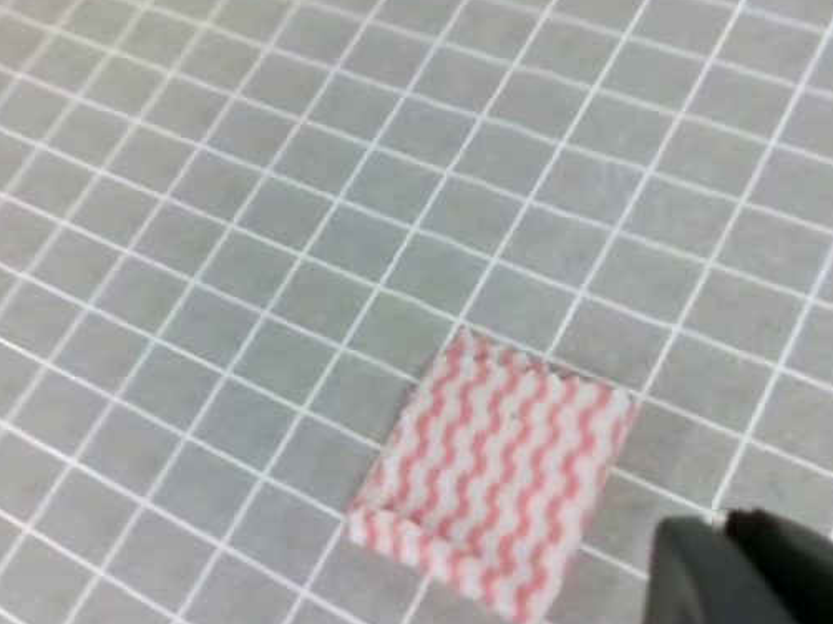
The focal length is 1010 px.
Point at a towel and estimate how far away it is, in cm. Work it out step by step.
Position in the image: (498, 475)
Edge pixels: (436, 580), (551, 370)
Apparent size = √((551 - 436)² + (580 - 370)²) = 239 px
True size ≈ 11.4 cm
Depth = focal length · true size / apparent size = 1010 · 11.4 / 239 = 48.2 cm
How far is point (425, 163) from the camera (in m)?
0.550
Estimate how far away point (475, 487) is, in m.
0.466
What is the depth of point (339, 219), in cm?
54.8
